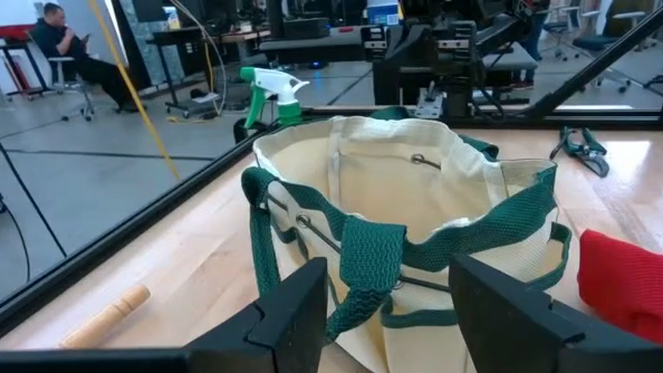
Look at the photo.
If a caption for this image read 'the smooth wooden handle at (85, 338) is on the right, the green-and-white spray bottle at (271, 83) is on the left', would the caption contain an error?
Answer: yes
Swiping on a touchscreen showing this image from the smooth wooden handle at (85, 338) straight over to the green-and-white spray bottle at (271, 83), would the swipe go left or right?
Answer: right
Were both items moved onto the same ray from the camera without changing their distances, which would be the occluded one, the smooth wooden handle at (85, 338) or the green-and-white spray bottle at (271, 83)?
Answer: the green-and-white spray bottle
